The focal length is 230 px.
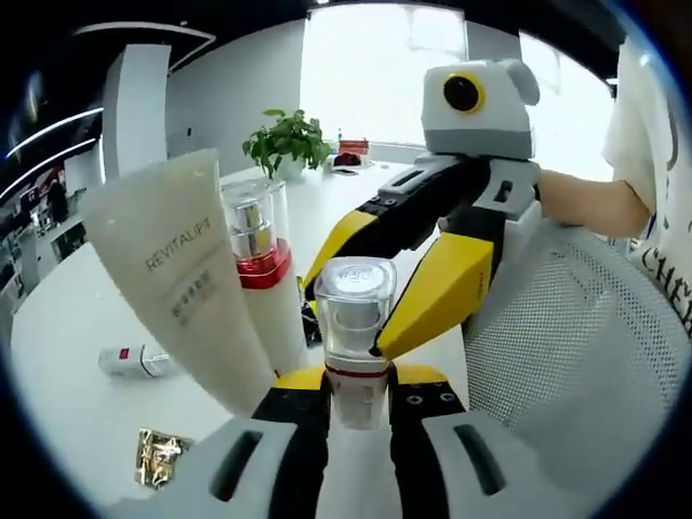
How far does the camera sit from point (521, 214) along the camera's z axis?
0.245 feet

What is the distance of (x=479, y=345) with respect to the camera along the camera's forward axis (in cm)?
20.7

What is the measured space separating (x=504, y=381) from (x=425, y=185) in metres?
0.18

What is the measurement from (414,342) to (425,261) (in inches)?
1.06

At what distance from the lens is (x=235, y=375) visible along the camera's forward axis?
0.09 m

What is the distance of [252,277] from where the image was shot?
10.5cm

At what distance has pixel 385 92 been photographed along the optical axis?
183.9 cm

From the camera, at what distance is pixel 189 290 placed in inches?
2.52

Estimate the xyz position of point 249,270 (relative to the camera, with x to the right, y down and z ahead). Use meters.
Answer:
(-0.051, 0.006, 0.106)

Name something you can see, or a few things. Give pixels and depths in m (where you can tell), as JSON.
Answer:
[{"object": "small white bottle", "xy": [135, 360]}, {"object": "white counter", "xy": [76, 324]}, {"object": "white REVITALIFT tube", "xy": [178, 276], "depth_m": 0.059}, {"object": "clear-capped bottle", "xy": [355, 324]}, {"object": "red-collared pump bottle", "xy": [260, 265], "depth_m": 0.109}, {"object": "gold foil packet", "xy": [160, 455]}]

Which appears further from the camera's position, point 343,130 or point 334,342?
point 343,130

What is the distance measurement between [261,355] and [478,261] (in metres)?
0.11

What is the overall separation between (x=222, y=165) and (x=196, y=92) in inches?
48.92

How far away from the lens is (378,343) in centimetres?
6.5

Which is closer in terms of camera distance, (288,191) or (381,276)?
(381,276)

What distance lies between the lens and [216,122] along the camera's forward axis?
2114 millimetres

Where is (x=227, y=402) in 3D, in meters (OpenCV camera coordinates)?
(-0.064, 0.074, 0.087)
